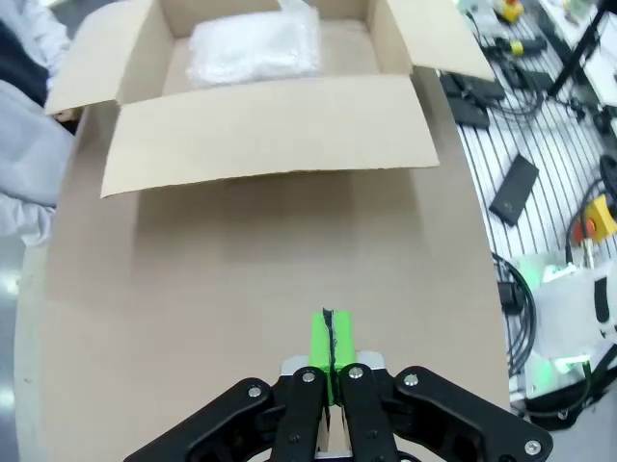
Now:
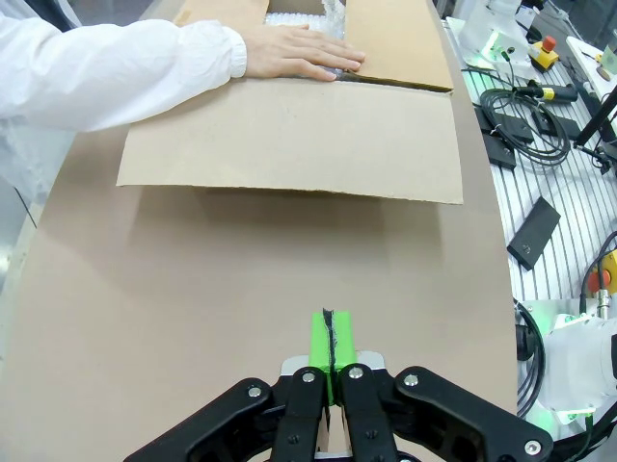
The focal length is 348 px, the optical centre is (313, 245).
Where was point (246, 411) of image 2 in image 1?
on the gripper
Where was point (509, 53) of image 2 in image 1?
[473, 12]
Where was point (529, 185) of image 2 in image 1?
[506, 143]
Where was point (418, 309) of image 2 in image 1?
[403, 281]
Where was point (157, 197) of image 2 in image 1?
[148, 210]
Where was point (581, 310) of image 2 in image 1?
[568, 261]
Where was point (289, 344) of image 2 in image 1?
[288, 328]
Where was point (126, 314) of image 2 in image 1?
[137, 323]
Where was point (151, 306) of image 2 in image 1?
[159, 312]
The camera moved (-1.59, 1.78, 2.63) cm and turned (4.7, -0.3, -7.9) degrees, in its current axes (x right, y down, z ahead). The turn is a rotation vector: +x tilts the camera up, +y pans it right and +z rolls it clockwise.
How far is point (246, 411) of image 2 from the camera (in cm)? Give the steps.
In image 1: it moves with the camera, so can't triangulate
Estimated depth ≈ 9.1 cm
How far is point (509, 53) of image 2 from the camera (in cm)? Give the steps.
In image 1: (473, 12)
Lens distortion: too large to triangulate
Estimated depth ≈ 69.2 cm
